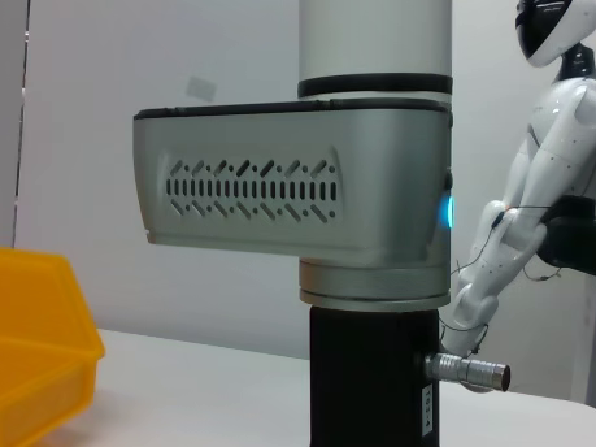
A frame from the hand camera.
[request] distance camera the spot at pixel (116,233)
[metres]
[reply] About 0.850 metres.
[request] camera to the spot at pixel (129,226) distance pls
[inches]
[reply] About 33.3 inches.
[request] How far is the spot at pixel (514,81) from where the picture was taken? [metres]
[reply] About 2.382 metres.
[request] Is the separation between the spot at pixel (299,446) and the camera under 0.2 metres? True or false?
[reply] False.
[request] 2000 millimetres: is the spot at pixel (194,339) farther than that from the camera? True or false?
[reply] False.
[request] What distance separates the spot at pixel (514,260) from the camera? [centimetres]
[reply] About 184.8 centimetres.
